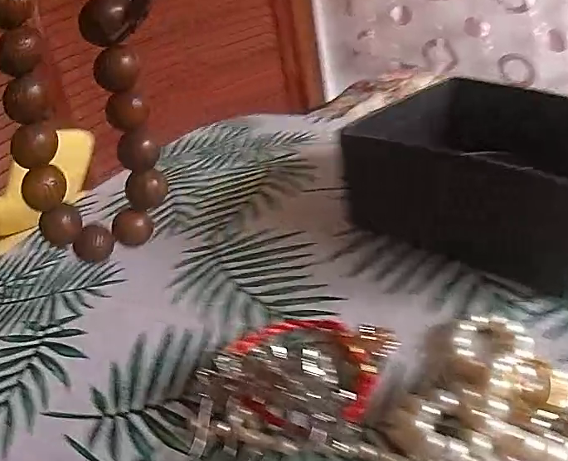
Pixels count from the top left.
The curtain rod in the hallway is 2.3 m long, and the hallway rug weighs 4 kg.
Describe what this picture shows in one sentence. A string of brown beads hangs above a table covered with a leaf-patterned cloth, with a black box and piles of shiny jewelry on it.
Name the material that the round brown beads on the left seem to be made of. Wood
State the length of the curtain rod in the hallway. 2.3 m
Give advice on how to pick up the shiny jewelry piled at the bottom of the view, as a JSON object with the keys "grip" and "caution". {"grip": "pinch one piece gently and lift it slowly", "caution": "the pieces lie close together and may tangle, so avoid pulling hard"}
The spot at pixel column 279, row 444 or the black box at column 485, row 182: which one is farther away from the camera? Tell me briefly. The black box at column 485, row 182, by depth.
